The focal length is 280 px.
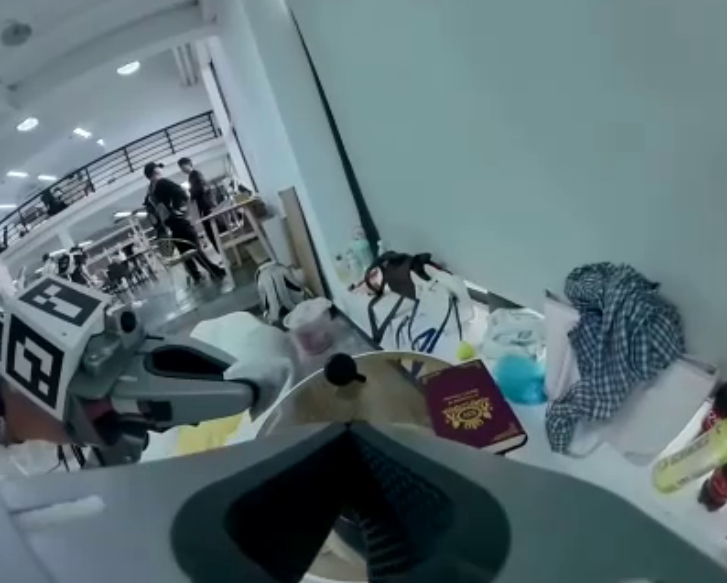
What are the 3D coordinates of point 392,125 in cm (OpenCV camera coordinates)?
(10.9, -59.6, 91.3)

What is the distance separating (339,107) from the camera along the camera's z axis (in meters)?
1.193

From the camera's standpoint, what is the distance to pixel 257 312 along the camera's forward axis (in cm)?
227.2

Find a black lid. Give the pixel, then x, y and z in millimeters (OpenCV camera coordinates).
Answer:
[345,371], at (-50, 223, 758)

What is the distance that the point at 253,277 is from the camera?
2.727 m

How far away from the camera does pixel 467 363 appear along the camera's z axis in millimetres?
635

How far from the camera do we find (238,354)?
3.923ft

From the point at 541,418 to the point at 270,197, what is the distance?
2.833 metres

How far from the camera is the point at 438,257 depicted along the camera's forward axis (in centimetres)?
104.1

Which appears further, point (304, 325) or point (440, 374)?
point (304, 325)

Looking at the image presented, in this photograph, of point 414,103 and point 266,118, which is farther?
point 266,118

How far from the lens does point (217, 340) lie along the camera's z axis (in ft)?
4.179

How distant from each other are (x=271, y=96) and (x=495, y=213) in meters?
1.273

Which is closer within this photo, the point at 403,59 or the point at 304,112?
the point at 403,59

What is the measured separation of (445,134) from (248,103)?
6.064ft

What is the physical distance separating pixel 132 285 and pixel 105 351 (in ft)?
21.722

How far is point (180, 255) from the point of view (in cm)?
289.9

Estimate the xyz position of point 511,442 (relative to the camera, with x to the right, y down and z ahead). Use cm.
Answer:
(27.2, 27.5, 44.0)
